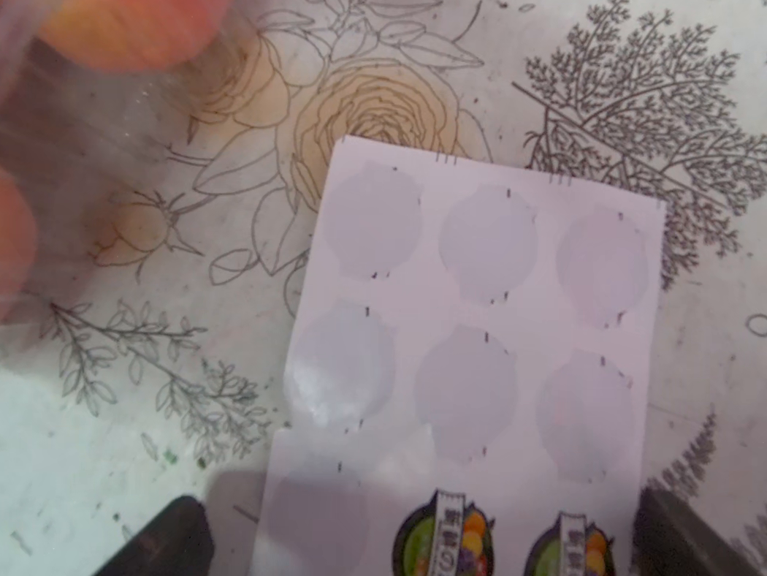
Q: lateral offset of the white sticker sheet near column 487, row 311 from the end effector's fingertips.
1.3 centimetres to the right

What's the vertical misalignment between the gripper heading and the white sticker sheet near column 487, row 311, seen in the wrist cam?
2.9 centimetres up

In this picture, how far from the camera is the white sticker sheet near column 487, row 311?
10.6 centimetres

